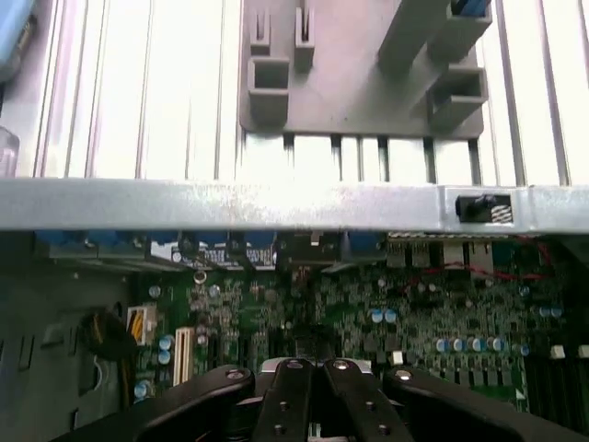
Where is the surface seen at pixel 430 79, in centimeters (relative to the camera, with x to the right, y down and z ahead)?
(11.8, -12.6, 31.2)

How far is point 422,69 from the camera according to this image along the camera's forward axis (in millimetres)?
313

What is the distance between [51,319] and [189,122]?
185 mm

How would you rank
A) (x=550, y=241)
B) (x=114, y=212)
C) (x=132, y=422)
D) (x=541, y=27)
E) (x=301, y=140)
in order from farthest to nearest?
(x=541, y=27)
(x=301, y=140)
(x=550, y=241)
(x=114, y=212)
(x=132, y=422)

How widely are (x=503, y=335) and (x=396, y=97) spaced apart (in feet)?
0.674

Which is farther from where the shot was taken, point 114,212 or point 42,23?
point 42,23

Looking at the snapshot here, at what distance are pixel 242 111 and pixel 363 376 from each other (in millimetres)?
245

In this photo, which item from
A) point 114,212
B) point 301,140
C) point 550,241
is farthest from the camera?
point 301,140

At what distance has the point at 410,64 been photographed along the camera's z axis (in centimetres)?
30.9

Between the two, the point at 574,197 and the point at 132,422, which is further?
the point at 574,197

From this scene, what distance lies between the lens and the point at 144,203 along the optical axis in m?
0.113

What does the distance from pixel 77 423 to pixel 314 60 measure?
0.991 feet

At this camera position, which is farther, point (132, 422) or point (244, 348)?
point (244, 348)

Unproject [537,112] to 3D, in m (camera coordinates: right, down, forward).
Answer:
(0.217, -0.100, 0.319)

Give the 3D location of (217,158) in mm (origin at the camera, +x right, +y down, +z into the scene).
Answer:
(-61, -53, 291)

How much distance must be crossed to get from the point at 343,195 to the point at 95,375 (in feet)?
0.599

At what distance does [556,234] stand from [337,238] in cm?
7.8

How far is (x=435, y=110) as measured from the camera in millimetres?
293

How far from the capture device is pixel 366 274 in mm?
263

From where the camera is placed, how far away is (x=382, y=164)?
30.3 cm

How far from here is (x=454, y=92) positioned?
283 mm

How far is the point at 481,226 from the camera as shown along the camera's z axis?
0.121 m

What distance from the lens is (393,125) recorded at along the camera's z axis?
0.992ft
